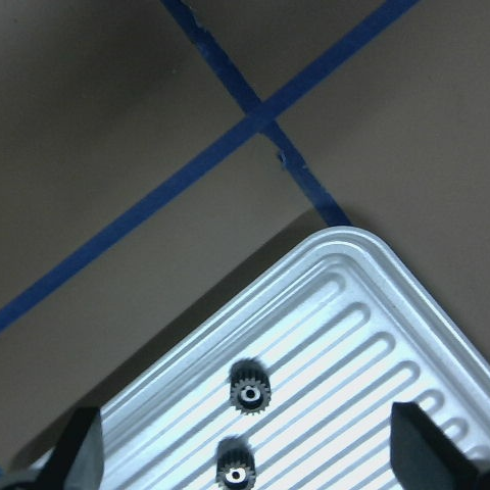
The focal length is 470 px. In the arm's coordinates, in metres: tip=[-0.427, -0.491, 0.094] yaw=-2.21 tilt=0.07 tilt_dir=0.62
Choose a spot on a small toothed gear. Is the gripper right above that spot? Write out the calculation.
Small toothed gear: pixel (250, 383)
Going straight down, the gripper lands at: (242, 340)
Gap right in the image ≈ 0.004 m
Gap up in the image ≈ -0.020 m
Image right, in the arm's axes = (cos(yaw), sin(yaw)) = (cos(-2.21), sin(-2.21)) = (-0.597, -0.803)
Image up, in the arm's axes = (-sin(yaw), cos(yaw)) = (0.803, -0.597)
Move = gap right × image right + gap up × image up = 0.004 × (-0.597, -0.803) + (-0.020) × (0.803, -0.597) = (-0.018, 0.009) m
New position = tip + move = (-0.427, -0.491) + (-0.018, 0.009) = (-0.445, -0.482) m
Length of the move = √((-0.018)² + 0.009²) = 0.02012 m
Lined up (within 0.02 m)? 0.02012 ≥ 0.02, so no
